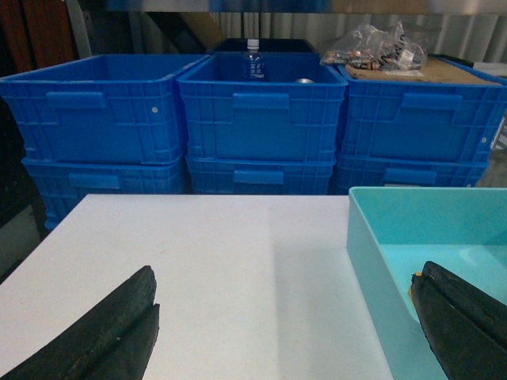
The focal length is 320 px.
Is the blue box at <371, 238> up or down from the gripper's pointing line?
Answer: down
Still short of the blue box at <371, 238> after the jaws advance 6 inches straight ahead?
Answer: yes
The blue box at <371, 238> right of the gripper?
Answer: yes
